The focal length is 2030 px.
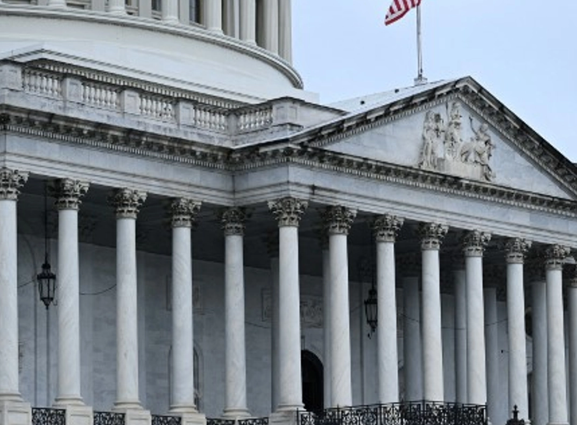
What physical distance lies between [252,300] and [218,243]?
3341 millimetres

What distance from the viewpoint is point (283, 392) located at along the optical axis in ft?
218

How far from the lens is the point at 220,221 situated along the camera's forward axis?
68.1 meters

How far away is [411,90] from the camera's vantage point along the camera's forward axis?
2831 inches

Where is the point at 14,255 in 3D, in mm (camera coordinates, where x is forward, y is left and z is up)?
(60581, 8215, -1293)

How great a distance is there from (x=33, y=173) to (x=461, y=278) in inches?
867

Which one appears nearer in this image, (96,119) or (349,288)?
(96,119)

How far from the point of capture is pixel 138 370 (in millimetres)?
68895

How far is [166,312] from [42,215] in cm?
669

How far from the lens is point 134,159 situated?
64753 mm

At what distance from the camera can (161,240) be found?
234ft

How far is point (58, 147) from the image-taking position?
62319 mm

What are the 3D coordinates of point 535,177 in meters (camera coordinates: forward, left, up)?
(76.64, -9.28, 1.31)

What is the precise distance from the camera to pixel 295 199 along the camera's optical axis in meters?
66.4

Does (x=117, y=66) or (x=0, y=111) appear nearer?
(x=0, y=111)

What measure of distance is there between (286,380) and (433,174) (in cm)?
984

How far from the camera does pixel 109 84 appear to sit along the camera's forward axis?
6452 centimetres

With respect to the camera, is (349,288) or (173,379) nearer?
(173,379)

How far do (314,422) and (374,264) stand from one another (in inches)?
571

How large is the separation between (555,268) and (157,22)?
17.9m

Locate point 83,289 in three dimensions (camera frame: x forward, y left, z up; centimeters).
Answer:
(6814, 692, -260)
